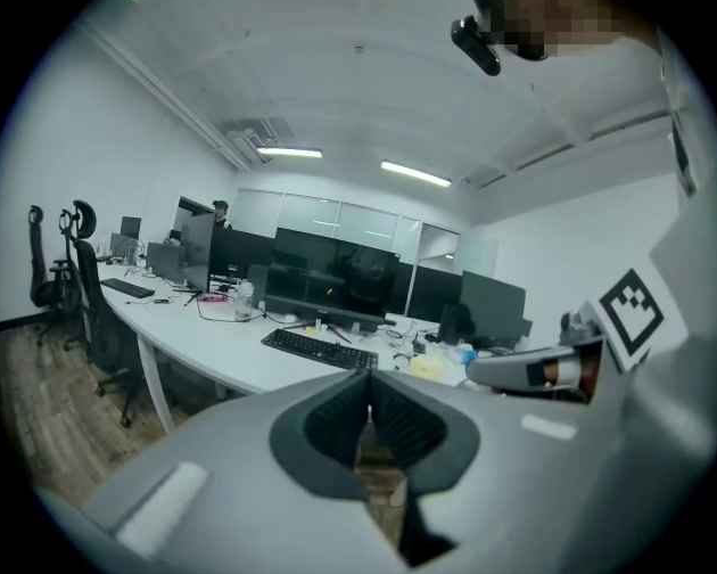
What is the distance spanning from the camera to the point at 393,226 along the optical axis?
3380mm

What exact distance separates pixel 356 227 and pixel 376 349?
3.019m

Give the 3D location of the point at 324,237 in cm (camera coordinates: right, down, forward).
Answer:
(-16.0, -23.5, 79.0)

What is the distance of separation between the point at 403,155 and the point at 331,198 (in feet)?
5.668

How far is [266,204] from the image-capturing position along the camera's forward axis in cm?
330.4

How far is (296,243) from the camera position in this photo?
787 mm

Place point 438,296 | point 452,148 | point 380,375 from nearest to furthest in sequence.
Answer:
point 380,375, point 438,296, point 452,148

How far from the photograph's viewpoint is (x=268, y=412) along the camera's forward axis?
0.051m

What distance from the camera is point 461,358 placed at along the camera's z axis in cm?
72.0

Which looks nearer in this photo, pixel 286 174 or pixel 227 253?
pixel 227 253

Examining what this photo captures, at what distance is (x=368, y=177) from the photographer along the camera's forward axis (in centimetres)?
326.8

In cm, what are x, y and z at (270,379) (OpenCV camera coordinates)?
(-24.4, 25.6, 41.4)

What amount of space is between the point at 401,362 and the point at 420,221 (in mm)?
3408

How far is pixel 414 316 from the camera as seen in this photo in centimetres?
116.6

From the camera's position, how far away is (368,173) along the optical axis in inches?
128.27

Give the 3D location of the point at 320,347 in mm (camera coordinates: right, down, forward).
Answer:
(-146, 233, 630)

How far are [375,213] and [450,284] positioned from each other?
2703 millimetres

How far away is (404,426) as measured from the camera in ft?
0.229

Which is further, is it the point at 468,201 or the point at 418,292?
the point at 468,201

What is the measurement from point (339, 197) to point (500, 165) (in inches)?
127.00

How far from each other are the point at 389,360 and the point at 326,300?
0.403 meters

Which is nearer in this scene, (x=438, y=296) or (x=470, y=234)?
(x=438, y=296)

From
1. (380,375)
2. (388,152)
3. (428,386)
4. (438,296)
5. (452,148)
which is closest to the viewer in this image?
(428,386)
